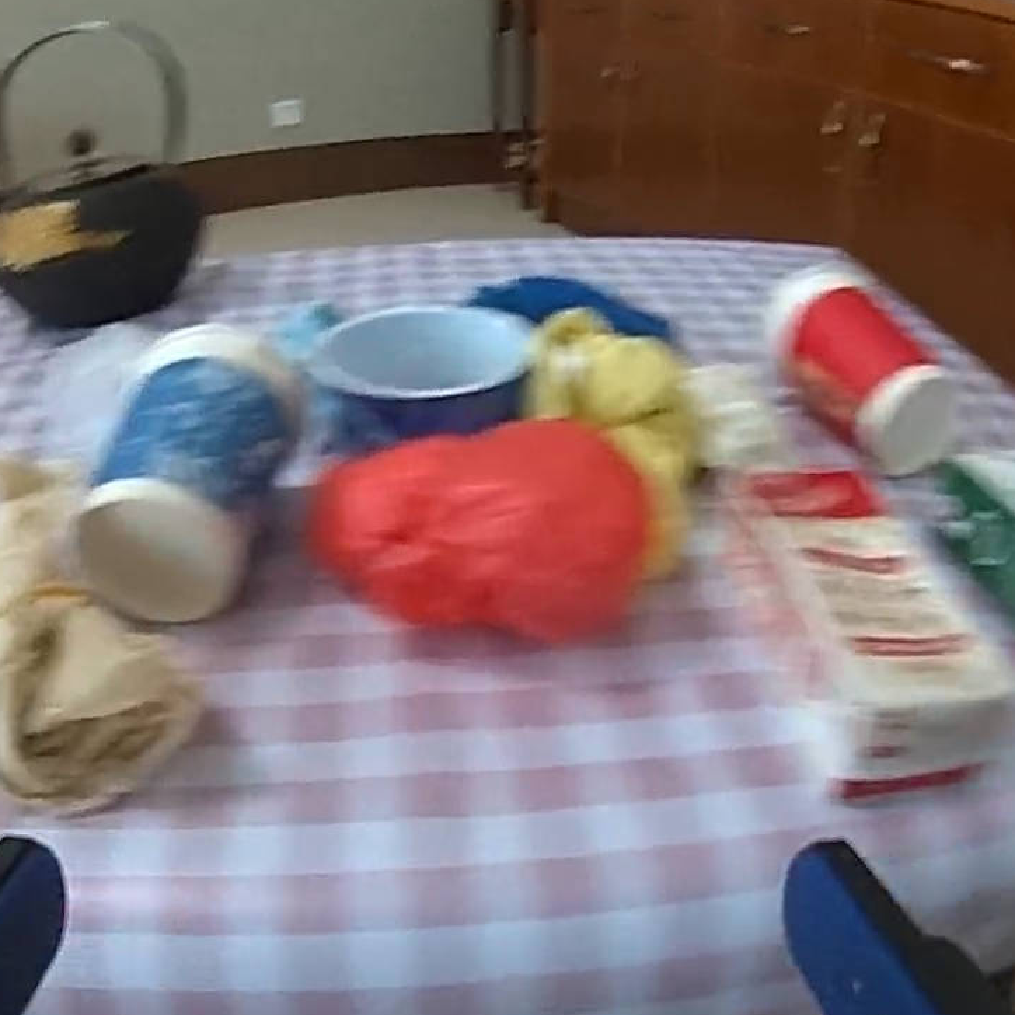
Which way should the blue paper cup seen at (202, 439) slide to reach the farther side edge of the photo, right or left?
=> right
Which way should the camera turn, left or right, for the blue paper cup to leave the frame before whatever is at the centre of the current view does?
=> right
